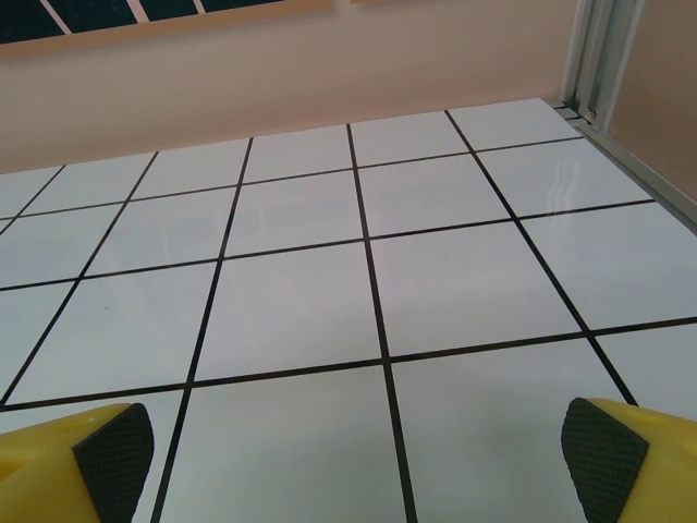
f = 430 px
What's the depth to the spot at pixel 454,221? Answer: 29.5 cm
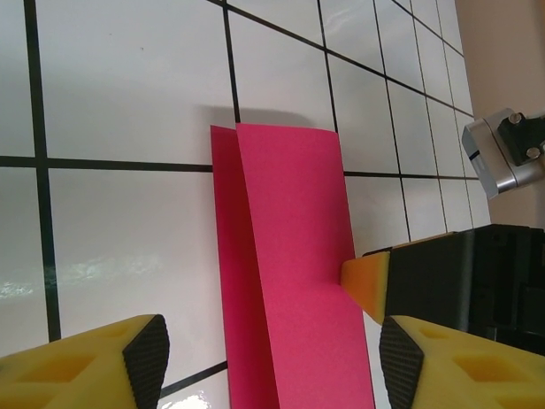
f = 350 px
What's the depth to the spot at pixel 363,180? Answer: 29.1 cm
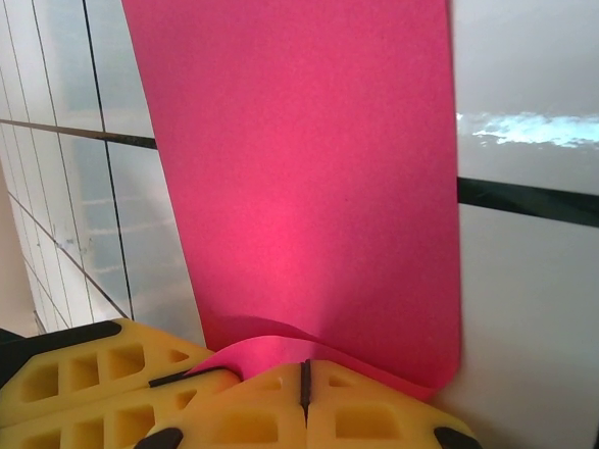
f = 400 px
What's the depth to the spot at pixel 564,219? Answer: 5.2 cm
